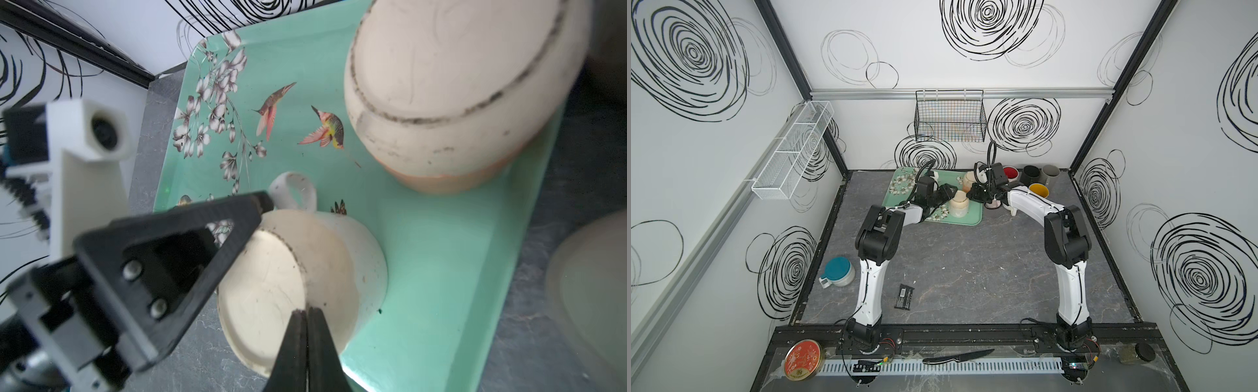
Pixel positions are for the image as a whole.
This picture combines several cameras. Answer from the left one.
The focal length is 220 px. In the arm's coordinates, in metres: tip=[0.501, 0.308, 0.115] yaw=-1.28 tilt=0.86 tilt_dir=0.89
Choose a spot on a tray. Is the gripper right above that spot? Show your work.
Tray: at (441, 264)
Spot straight below the gripper: (308, 320)
Gap right in the image ≈ 0.047 m
Gap up in the image ≈ 0.018 m
Image right, in the arm's axes = (cos(yaw), sin(yaw)) = (cos(-1.28), sin(-1.28)) = (0.287, -0.958)
Image up, in the arm's axes = (-sin(yaw), cos(yaw)) = (0.958, 0.287)
Move = gap right * image right + gap up * image up = 0.047 * (0.287, -0.958) + 0.018 * (0.958, 0.287) = (0.031, -0.040) m
New position = tip + move = (0.501, 0.308) + (0.031, -0.040) = (0.532, 0.268) m
Length of the move = sqrt(0.031^2 + (-0.040)^2) = 0.051 m
Lined up (within 0.02 m)? 0.051 >= 0.02, so no
